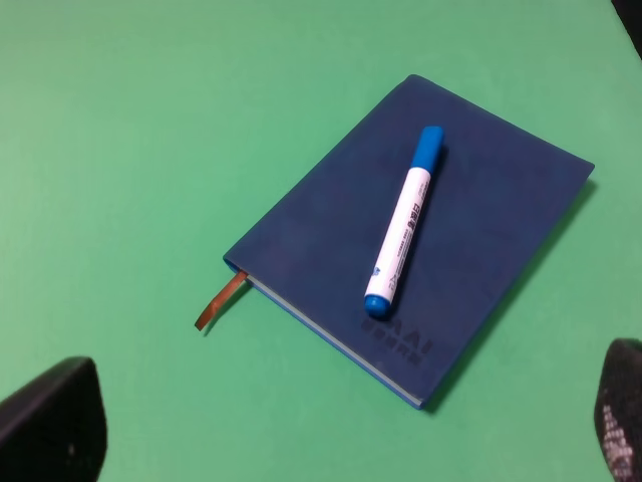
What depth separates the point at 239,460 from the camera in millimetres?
334

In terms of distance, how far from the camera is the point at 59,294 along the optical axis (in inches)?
15.24

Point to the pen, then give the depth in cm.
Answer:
(405, 219), 38.3 cm

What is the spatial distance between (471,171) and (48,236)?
290 millimetres

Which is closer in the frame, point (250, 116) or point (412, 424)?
point (412, 424)

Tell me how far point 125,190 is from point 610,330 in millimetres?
330

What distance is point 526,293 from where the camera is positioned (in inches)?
15.26

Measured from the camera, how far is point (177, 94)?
0.48 m

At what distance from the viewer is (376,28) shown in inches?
20.42

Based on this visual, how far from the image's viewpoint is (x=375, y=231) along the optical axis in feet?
1.31

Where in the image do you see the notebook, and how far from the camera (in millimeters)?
[483, 221], 402 millimeters

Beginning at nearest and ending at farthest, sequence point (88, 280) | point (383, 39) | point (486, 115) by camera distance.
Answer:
point (88, 280) < point (486, 115) < point (383, 39)

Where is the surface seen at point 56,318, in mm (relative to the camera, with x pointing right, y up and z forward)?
(-162, -50, 378)

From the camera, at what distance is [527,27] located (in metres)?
0.52

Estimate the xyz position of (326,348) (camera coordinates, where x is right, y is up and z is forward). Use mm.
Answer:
(4, -67, 367)

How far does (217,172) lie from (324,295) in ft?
0.43

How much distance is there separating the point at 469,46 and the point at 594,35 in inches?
4.18

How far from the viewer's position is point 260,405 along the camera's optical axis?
1.147 feet

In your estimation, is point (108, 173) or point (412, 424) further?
point (108, 173)
